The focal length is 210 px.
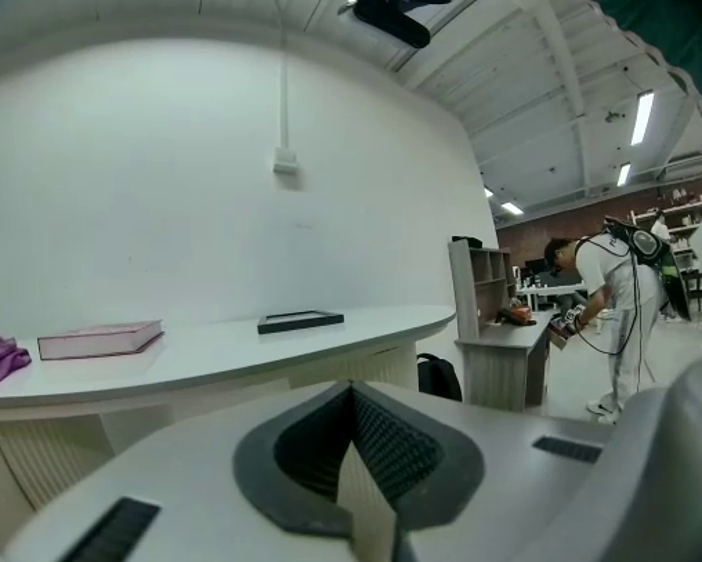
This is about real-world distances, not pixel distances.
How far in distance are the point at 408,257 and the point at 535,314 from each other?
1376 mm

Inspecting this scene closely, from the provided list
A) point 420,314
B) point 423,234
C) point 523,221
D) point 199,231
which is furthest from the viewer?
point 523,221

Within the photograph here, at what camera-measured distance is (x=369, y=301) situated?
2.789 feet

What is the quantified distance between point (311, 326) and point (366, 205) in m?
0.71

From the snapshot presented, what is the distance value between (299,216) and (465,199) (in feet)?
4.44

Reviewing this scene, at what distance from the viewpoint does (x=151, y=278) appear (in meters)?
0.46

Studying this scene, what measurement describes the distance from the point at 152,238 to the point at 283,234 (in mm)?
425

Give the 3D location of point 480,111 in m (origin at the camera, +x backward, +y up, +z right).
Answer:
(-1.675, 1.834, 1.410)

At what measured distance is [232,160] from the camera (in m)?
0.62

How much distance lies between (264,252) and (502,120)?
293.8cm

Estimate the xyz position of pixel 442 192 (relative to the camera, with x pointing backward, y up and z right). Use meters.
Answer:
(-1.276, 0.592, 0.617)

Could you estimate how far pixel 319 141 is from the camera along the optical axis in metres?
0.81

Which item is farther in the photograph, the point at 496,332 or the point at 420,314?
the point at 496,332

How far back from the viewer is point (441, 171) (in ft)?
4.31

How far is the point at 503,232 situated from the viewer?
5.32m

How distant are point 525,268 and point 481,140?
12.143 ft

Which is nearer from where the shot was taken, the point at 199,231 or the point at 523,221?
the point at 199,231

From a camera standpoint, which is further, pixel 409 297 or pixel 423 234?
pixel 423 234

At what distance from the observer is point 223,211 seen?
594 mm

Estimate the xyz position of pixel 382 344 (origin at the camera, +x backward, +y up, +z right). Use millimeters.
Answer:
(-242, -76, 37)

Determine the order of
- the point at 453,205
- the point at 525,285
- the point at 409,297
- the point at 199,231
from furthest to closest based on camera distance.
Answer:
the point at 525,285 > the point at 453,205 > the point at 409,297 > the point at 199,231

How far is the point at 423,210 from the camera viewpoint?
1124mm

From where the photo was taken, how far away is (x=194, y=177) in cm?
54.7
